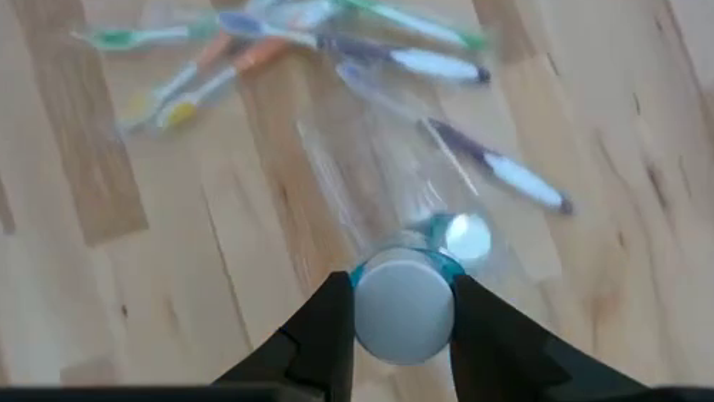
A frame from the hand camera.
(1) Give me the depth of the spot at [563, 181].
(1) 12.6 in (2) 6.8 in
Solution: (1) 12.6 in
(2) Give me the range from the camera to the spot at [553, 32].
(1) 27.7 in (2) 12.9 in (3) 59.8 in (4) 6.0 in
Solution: (2) 12.9 in
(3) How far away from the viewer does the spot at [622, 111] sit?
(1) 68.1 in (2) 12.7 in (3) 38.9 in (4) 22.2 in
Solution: (2) 12.7 in
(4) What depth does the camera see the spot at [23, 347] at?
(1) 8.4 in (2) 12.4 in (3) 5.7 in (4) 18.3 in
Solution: (2) 12.4 in
